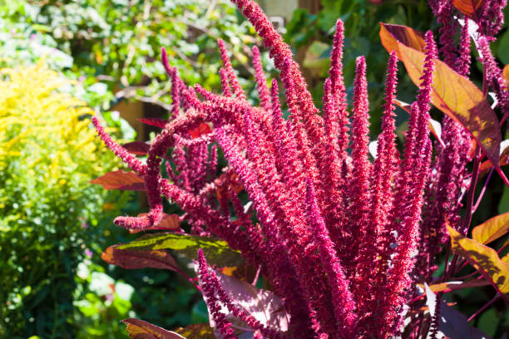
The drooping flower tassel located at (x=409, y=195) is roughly 0.7 inches across.
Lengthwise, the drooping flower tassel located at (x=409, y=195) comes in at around 7.9 inches.
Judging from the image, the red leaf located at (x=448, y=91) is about 5.5 inches long.
